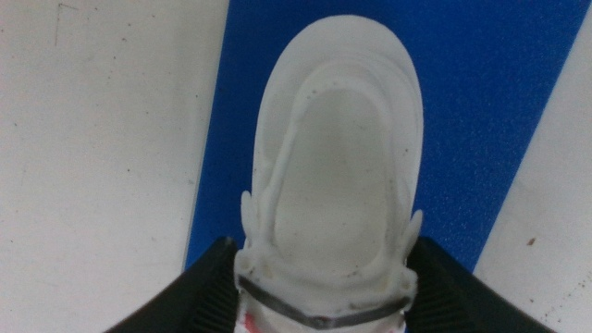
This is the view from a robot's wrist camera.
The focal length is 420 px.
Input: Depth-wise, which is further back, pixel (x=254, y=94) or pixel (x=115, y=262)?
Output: Pixel (x=115, y=262) sits farther back.
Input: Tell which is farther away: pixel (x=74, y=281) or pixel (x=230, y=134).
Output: That would be pixel (x=74, y=281).
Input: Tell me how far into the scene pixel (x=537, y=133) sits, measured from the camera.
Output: That's 5.1 inches.
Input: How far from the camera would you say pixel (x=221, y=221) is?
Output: 6.2 inches from the camera.
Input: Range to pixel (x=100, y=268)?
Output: Depth: 6.7 inches.
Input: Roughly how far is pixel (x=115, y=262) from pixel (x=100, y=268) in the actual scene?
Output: Estimated: 0.3 inches.
